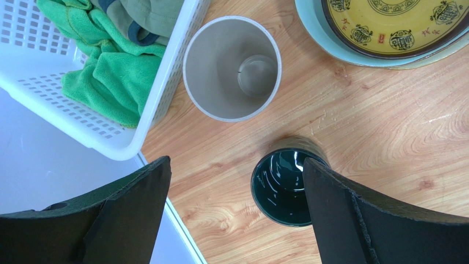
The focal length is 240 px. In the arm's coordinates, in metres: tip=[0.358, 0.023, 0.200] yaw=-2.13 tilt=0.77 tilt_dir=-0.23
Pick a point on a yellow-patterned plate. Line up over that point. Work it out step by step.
Yellow-patterned plate: at (390, 28)
Going straight down, the gripper lands at: (278, 127)
Gap right in the picture ≈ 0.117 m
Gap up in the picture ≈ 0.115 m
Picture right, in the arm's axes = (cos(yaw), sin(yaw)) = (cos(-2.13), sin(-2.13)) = (-0.531, -0.848)
Picture up, in the arm's axes = (-sin(yaw), cos(yaw)) = (0.848, -0.531)
Move = gap right * picture right + gap up * picture up = 0.117 * (-0.531, -0.848) + 0.115 * (0.848, -0.531) = (0.035, -0.160) m
Goal = tip + move = (0.358, 0.023) + (0.035, -0.160) = (0.393, -0.137) m
Distance to move = sqrt(0.035^2 + (-0.160)^2) = 0.164 m
Lined up before moving (within 0.02 m)? 0.164 >= 0.02, so no
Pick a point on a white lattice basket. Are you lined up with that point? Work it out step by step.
White lattice basket: at (39, 54)
Going straight down, the gripper lands at: (278, 127)
Gap right in the picture ≈ -0.350 m
Gap up in the picture ≈ 0.102 m
Picture right, in the arm's axes = (cos(yaw), sin(yaw)) = (cos(-2.13), sin(-2.13)) = (-0.531, -0.848)
Picture up, in the arm's axes = (-sin(yaw), cos(yaw)) = (0.848, -0.531)
Move = gap right * picture right + gap up * picture up = -0.350 * (-0.531, -0.848) + 0.102 * (0.848, -0.531) = (0.272, 0.243) m
Goal = tip + move = (0.358, 0.023) + (0.272, 0.243) = (0.630, 0.266) m
Distance to move = sqrt(0.272^2 + 0.243^2) = 0.365 m
Lined up (within 0.02 m)? 0.365 >= 0.02, so no
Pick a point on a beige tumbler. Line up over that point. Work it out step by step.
Beige tumbler: at (232, 67)
Going straight down, the gripper lands at: (278, 127)
Gap right in the picture ≈ -0.058 m
Gap up in the picture ≈ 0.079 m
Picture right, in the arm's axes = (cos(yaw), sin(yaw)) = (cos(-2.13), sin(-2.13)) = (-0.531, -0.848)
Picture up, in the arm's axes = (-sin(yaw), cos(yaw)) = (0.848, -0.531)
Move = gap right * picture right + gap up * picture up = -0.058 * (-0.531, -0.848) + 0.079 * (0.848, -0.531) = (0.098, 0.007) m
Goal = tip + move = (0.358, 0.023) + (0.098, 0.007) = (0.456, 0.030) m
Distance to move = sqrt(0.098^2 + 0.007^2) = 0.098 m
Lined up before moving (within 0.02 m)? 0.098 >= 0.02, so no
